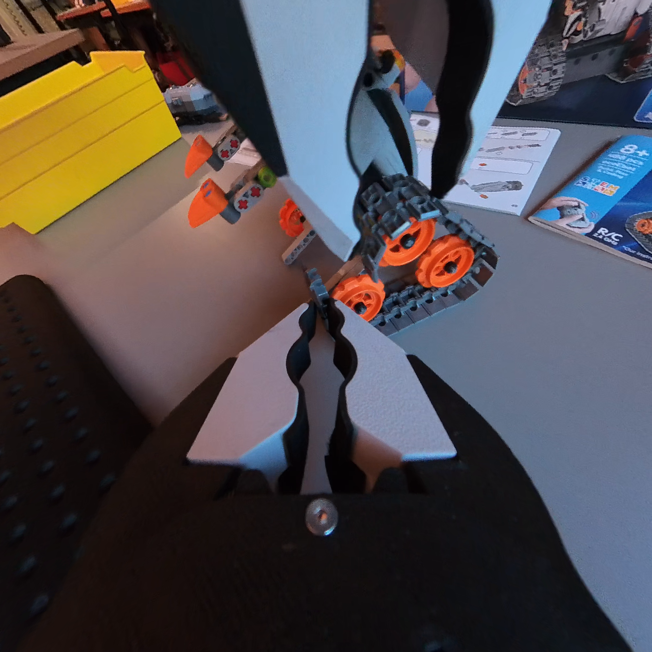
The small dark grey track link at (317, 289) nearer to the lens than the spot at pixel (515, 71)? Write 1 for yes and 0 for no. 0
dist the yellow stepped plastic bin at (81, 134) to the small dark grey track link at (317, 289) (cm)? Tell me briefly. Best guess: 45.8cm.
Tell me the distance from the camera to the yellow stepped plastic bin at (81, 134). Use cm. Tell me briefly. Around 36.4cm.
